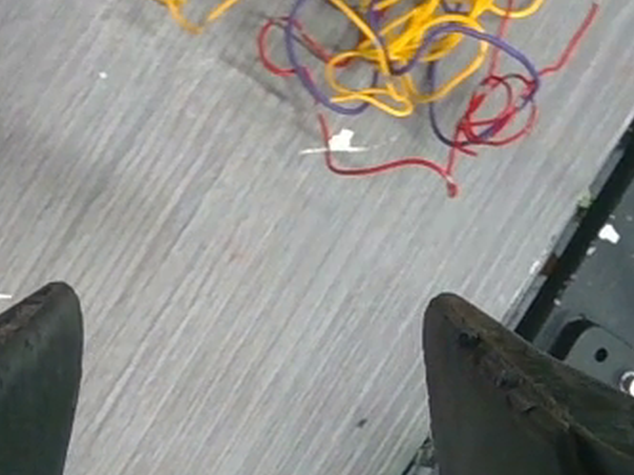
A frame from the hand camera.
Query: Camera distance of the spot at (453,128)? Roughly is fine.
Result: About 30cm
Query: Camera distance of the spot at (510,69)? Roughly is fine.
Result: About 30cm
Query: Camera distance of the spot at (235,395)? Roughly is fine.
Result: About 29cm
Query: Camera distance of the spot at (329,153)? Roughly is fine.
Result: About 28cm
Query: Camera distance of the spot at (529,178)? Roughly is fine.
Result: About 32cm
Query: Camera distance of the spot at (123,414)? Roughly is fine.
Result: About 28cm
